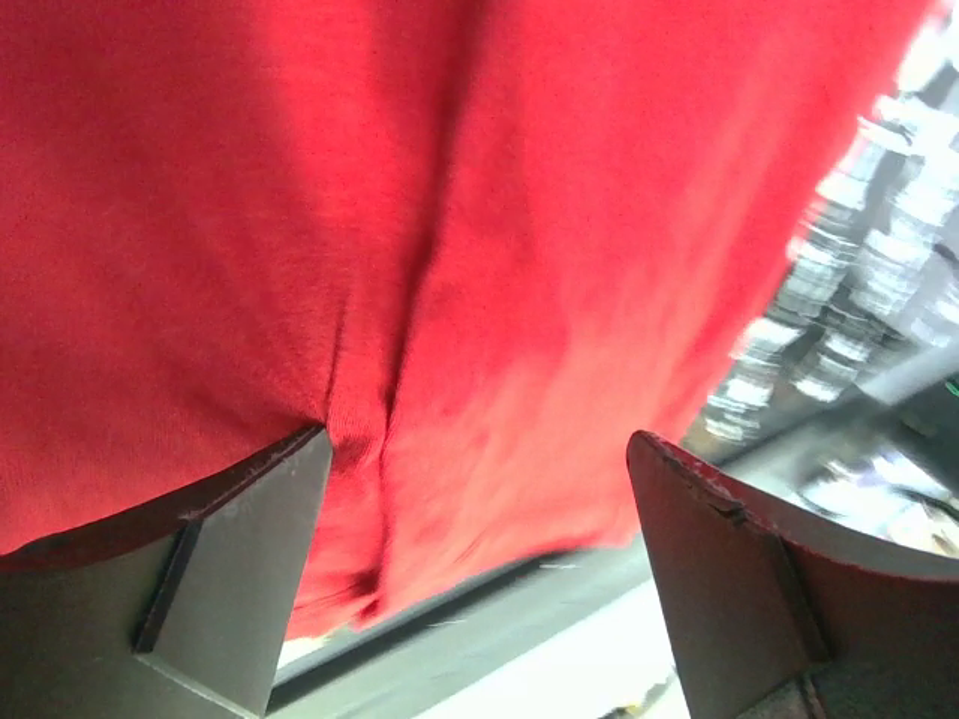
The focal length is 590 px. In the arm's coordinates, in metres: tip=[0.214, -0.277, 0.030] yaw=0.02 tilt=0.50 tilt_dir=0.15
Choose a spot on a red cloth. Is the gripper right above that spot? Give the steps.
Red cloth: at (471, 235)
Going straight down, the gripper lands at: (447, 398)
Gap right in the image: about 0.009 m
Gap up in the image: about 0.047 m
Image right, in the arm's axes = (cos(yaw), sin(yaw)) = (cos(0.02), sin(0.02)) = (1.000, 0.020)
Image up, in the arm's axes = (-sin(yaw), cos(yaw)) = (-0.020, 1.000)
Move = gap right * image right + gap up * image up = 0.009 * (1.000, 0.020) + 0.047 * (-0.020, 1.000) = (0.008, 0.047) m
New position = tip + move = (0.214, -0.277) + (0.008, 0.047) = (0.222, -0.230) m
Length of the move = sqrt(0.008^2 + 0.047^2) = 0.048 m
Lined up (within 0.02 m)? 0.048 >= 0.02, so no
